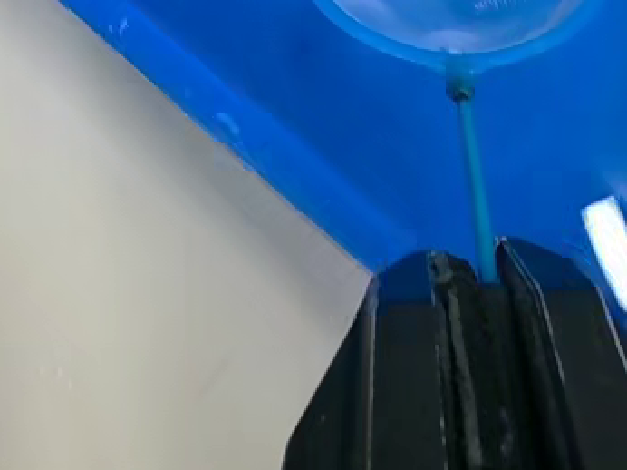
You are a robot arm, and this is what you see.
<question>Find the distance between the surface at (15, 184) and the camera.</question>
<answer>0.247 m.</answer>
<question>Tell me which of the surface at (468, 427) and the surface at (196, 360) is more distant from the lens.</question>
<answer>The surface at (196, 360).</answer>
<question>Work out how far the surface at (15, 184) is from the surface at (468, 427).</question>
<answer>0.217 m.</answer>
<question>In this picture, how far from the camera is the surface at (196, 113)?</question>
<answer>0.159 m.</answer>
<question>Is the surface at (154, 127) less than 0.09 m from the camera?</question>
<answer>No.</answer>
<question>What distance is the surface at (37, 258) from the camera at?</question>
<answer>0.241 m.</answer>
